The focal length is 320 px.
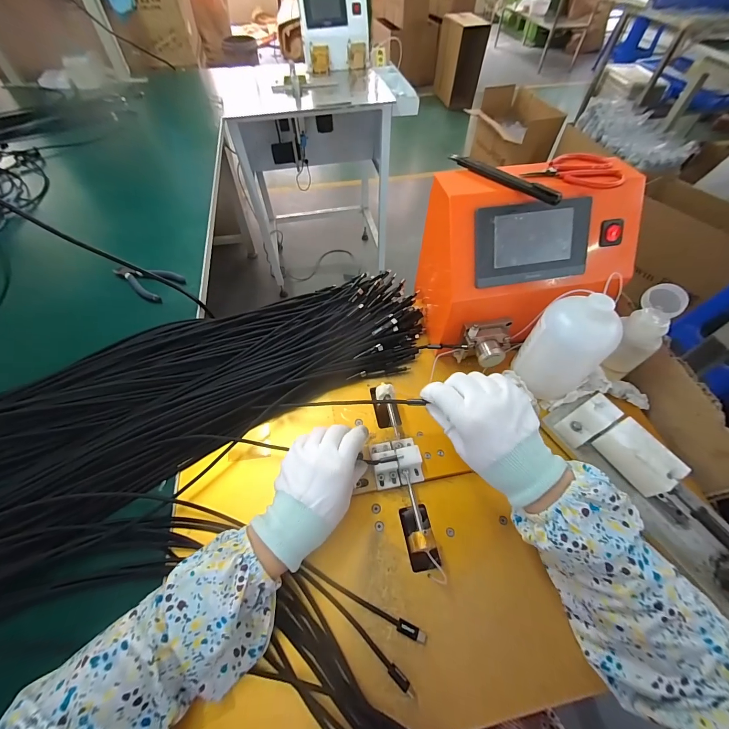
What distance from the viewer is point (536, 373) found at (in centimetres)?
39.6

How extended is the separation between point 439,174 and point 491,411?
0.274 meters

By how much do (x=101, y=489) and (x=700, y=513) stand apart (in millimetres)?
612

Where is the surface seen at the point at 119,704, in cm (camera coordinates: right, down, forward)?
(-16.8, 23.3, 22.2)

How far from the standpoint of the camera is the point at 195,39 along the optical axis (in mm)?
1280

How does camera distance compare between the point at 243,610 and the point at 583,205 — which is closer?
the point at 243,610

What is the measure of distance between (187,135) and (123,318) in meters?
0.926

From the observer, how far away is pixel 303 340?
44.4cm

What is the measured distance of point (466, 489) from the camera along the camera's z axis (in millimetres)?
366

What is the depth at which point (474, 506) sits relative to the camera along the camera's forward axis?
1.173 ft

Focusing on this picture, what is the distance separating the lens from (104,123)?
3.290ft

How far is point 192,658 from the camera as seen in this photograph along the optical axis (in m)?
0.240

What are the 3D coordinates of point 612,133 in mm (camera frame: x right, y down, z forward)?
(1153, -1075, 1502)

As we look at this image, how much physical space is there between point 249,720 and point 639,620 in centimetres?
33.6

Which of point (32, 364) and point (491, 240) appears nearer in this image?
point (491, 240)

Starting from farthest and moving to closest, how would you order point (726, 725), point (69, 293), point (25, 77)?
1. point (25, 77)
2. point (69, 293)
3. point (726, 725)

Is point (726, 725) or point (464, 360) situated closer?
point (726, 725)

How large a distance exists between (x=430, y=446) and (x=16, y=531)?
434mm

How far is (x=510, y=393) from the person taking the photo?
28.5 centimetres

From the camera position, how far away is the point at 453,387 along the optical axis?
297mm

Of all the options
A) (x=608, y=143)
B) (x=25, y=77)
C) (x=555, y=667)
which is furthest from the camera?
(x=608, y=143)

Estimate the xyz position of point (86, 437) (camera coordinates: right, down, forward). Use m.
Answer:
(-0.321, 0.084, 0.373)

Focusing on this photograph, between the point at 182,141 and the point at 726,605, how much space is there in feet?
6.033
